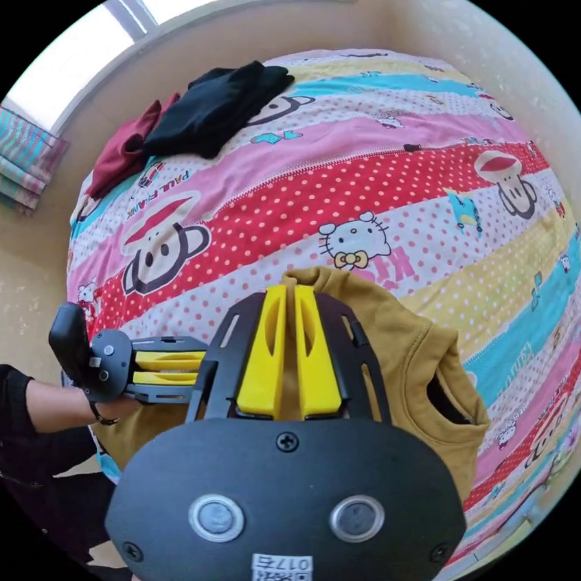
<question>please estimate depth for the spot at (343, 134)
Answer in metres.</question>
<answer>0.268 meters</answer>
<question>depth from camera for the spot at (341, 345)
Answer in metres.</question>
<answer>0.080 meters</answer>
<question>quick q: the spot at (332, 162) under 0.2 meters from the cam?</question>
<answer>no</answer>
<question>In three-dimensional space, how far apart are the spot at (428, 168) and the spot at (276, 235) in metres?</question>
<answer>0.283 meters</answer>
